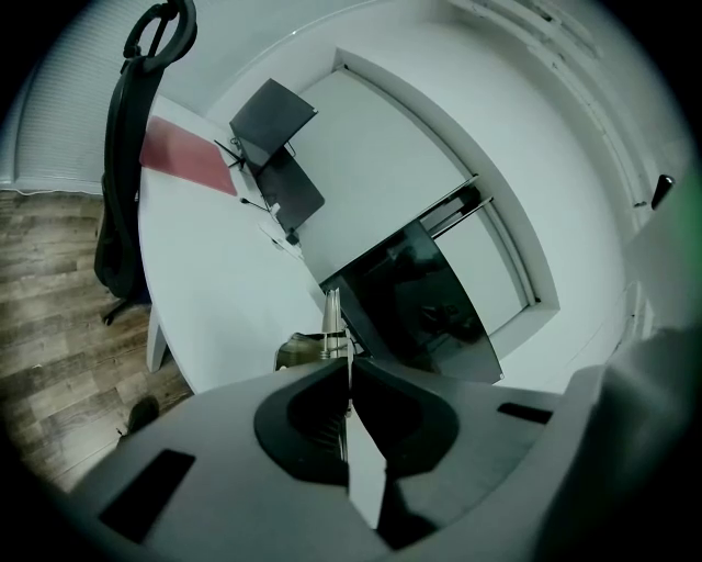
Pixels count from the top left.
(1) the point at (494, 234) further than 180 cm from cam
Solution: no
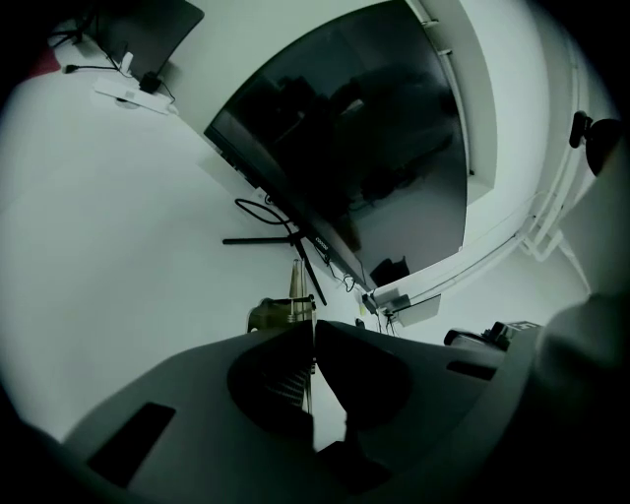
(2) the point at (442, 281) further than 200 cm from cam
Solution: no
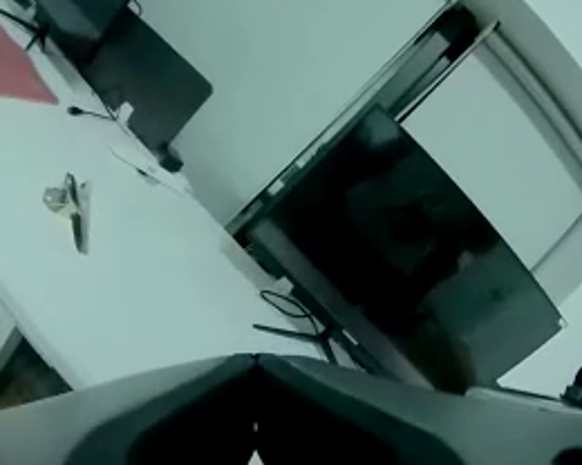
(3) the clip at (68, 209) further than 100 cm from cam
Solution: no
